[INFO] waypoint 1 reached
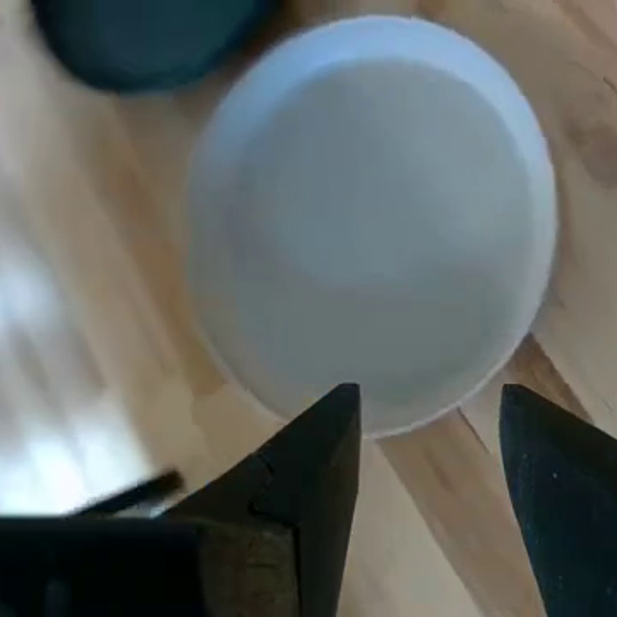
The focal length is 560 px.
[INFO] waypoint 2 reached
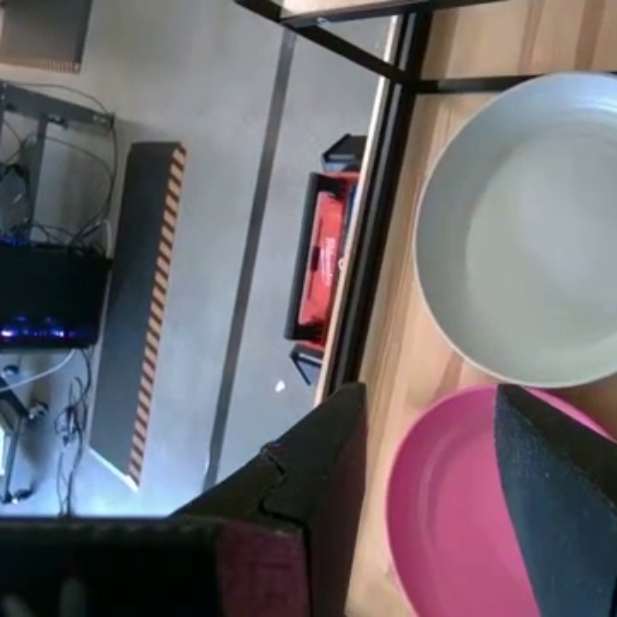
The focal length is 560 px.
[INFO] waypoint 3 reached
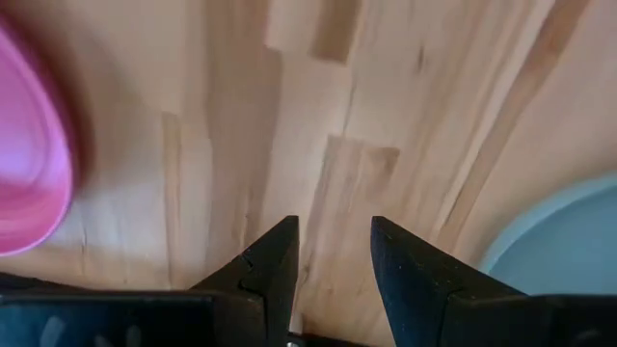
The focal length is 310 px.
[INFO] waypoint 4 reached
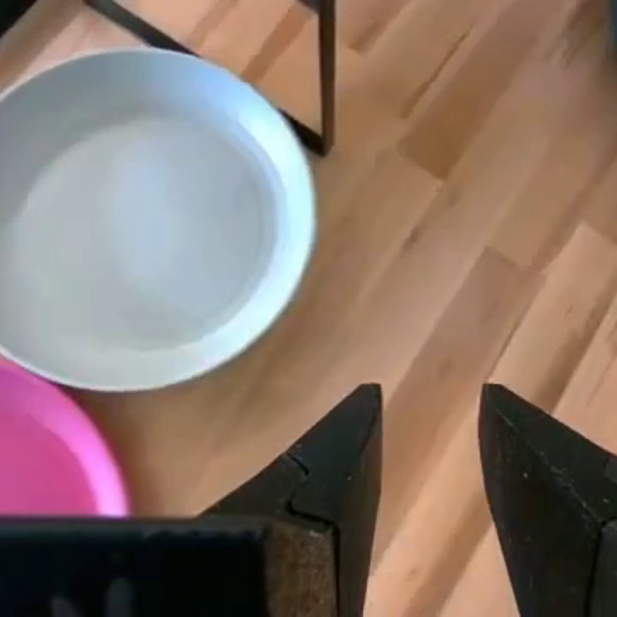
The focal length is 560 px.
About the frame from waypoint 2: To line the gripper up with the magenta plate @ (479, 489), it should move 54 millimetres to the right and 196 millimetres down.
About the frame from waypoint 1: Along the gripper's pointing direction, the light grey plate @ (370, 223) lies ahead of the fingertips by 166 millimetres.
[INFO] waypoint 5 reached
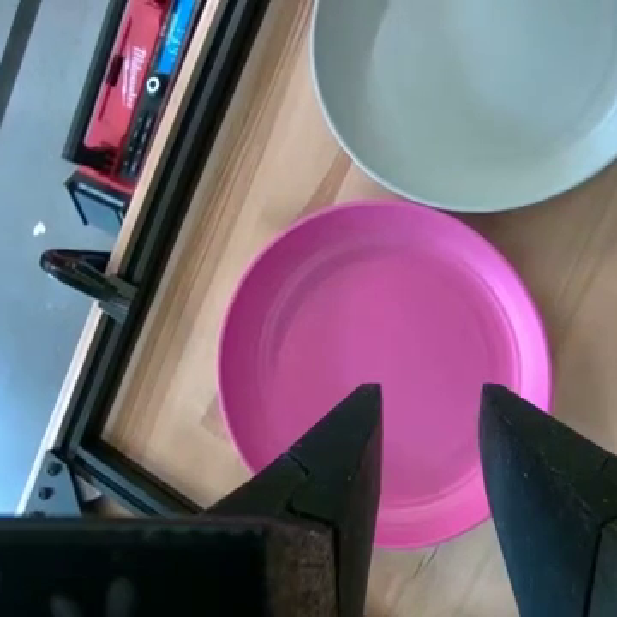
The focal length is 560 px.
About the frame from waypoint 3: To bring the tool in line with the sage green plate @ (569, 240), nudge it right.
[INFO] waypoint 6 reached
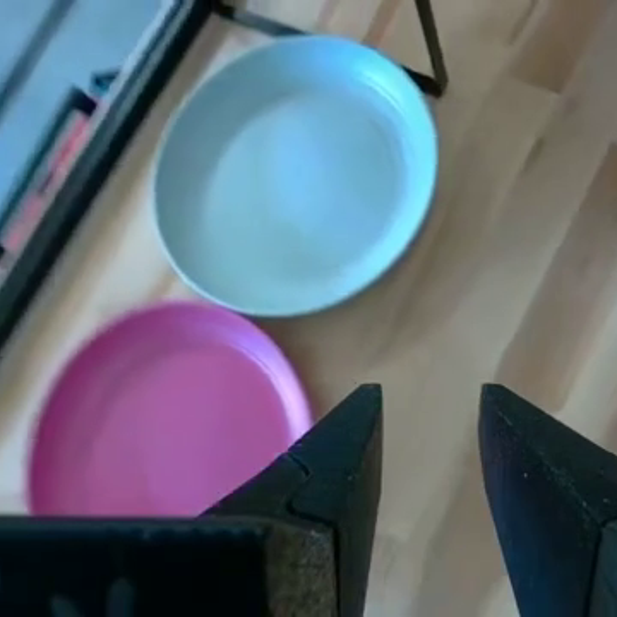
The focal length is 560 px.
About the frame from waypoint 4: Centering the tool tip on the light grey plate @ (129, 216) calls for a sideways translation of 162 millimetres to the left.
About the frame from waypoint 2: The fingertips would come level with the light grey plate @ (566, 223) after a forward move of 264 millimetres.
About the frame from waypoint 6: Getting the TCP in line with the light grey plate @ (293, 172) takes 77 millimetres to the left and 16 millimetres up.
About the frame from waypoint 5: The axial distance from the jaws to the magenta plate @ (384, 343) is 209 millimetres.
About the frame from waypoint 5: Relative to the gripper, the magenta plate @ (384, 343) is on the left.
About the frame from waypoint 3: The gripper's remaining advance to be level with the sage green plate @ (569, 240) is 84 millimetres.
